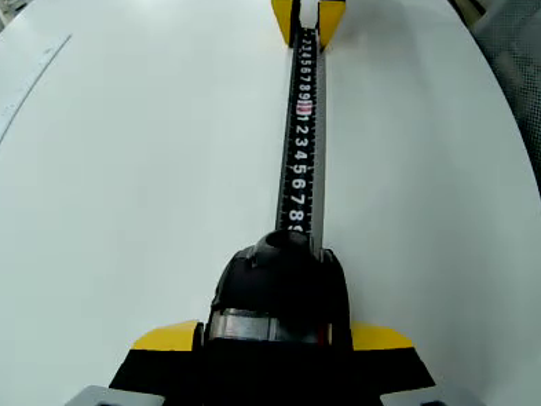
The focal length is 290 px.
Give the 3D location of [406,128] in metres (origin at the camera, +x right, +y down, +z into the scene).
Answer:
(0.100, -0.054, 0.194)

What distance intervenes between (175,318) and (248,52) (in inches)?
8.99

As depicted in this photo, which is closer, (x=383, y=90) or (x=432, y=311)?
(x=432, y=311)

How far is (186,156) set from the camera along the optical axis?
0.673ft

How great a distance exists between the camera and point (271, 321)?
0.279 ft

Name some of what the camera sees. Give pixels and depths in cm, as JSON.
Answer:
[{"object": "black tape measure case", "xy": [278, 336], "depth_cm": 8.3}]

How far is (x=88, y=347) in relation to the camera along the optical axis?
6.06 inches

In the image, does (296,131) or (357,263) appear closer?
(357,263)

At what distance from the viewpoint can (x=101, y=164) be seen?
21.4cm

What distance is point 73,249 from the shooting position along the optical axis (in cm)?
18.5

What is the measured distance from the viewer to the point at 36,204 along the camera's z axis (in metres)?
0.208

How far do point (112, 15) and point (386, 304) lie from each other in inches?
20.26

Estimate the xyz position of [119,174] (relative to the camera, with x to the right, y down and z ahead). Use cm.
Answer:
(-11.9, -2.1, 20.7)

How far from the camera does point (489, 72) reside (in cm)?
21.1

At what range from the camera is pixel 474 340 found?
13.0 centimetres

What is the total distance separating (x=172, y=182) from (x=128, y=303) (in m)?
0.088

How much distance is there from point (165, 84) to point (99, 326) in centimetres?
20.9

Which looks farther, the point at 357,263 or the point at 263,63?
the point at 263,63
